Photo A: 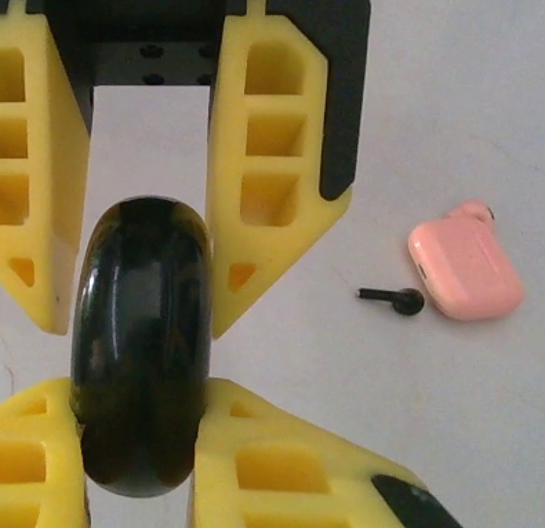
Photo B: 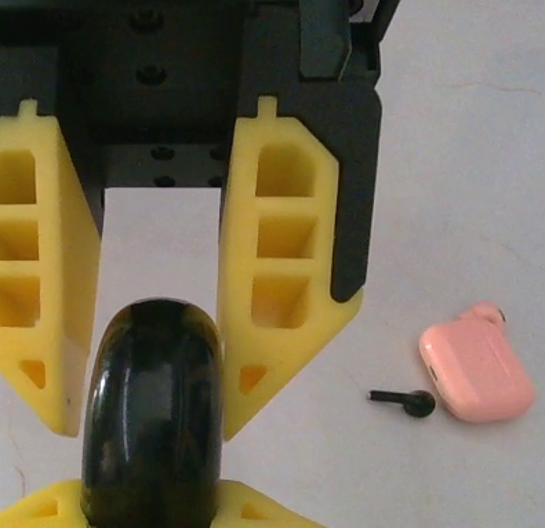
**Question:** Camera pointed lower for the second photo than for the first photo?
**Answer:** no

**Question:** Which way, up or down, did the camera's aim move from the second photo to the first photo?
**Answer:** down

